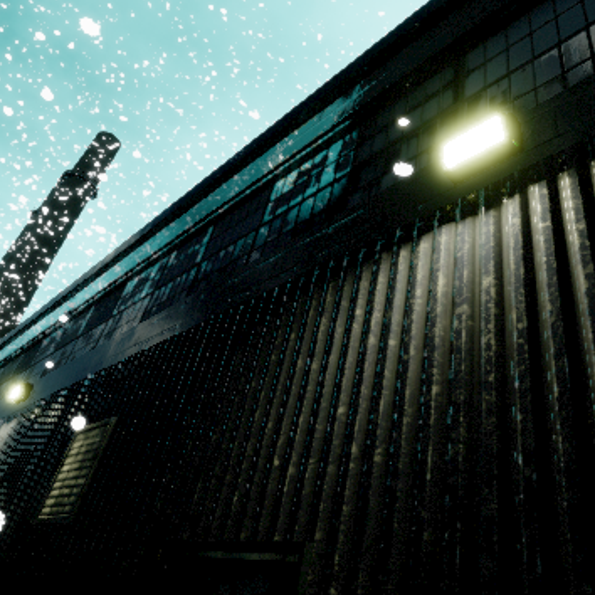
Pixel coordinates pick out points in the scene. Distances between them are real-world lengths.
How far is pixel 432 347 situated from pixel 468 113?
6.88 ft

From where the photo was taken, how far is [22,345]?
1261 centimetres

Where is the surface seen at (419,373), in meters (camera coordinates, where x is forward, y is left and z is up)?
(2.84, -0.65, -0.39)

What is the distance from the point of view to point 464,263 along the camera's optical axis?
299cm

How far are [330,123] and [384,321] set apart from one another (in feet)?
10.1

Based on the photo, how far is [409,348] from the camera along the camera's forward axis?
2.99m

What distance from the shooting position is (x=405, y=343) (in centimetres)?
303

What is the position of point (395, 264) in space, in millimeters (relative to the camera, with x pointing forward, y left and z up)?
(3467, -647, 222)

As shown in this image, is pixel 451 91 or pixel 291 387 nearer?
pixel 291 387

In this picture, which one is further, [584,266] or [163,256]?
[163,256]

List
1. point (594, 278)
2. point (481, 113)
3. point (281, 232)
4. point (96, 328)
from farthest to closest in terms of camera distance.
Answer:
point (96, 328), point (281, 232), point (481, 113), point (594, 278)

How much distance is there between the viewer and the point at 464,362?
8.69ft

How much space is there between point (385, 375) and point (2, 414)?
933 centimetres

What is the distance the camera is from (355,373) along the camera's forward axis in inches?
127

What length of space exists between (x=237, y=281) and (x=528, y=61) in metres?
3.16

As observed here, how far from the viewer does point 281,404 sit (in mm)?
3664

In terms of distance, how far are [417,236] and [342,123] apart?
248 cm

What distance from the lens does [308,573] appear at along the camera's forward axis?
2766mm

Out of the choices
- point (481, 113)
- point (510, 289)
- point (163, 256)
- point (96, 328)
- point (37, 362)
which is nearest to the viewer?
point (510, 289)

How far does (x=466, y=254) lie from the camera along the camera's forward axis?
301 centimetres

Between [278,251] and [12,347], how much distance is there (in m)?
11.0

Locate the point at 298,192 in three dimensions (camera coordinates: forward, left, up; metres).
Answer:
(5.66, -0.02, 1.13)
